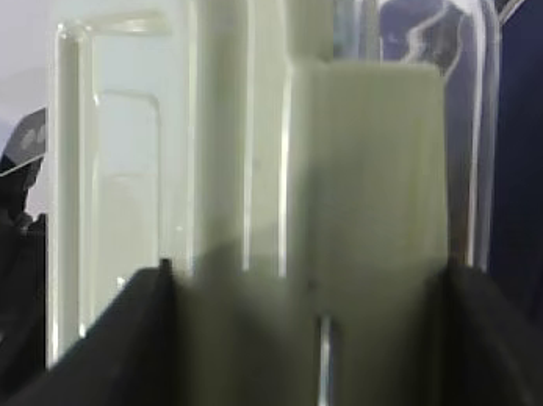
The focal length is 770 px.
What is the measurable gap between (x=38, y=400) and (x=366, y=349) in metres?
0.042

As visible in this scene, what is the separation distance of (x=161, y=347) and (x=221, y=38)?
0.042m

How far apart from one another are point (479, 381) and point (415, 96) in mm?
38

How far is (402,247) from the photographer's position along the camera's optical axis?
0.104 meters

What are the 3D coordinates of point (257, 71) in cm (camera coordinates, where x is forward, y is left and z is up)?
(10.4, 0.2, 1.8)

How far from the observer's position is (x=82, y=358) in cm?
9.1

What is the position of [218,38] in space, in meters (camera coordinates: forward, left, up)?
(0.106, 0.007, 0.023)

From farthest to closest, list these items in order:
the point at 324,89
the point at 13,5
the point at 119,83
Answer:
1. the point at 13,5
2. the point at 119,83
3. the point at 324,89

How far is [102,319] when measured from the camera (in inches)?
3.91

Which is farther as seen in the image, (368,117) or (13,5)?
(13,5)

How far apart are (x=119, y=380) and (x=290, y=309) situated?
0.079 feet

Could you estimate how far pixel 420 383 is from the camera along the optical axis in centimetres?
10.8

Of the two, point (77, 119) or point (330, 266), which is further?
point (77, 119)

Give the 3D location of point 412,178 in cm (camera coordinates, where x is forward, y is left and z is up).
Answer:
(10.4, -1.9, 0.3)

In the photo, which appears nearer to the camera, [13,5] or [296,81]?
[296,81]

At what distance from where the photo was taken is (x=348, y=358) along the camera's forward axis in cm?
10.2

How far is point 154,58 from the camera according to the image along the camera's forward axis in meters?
0.123

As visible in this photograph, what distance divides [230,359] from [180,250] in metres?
0.017

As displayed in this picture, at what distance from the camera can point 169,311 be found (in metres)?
0.105

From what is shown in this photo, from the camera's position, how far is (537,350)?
8.9 centimetres

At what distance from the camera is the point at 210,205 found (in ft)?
0.354

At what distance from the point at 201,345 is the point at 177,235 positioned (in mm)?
16

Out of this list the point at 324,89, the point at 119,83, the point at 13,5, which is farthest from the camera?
the point at 13,5
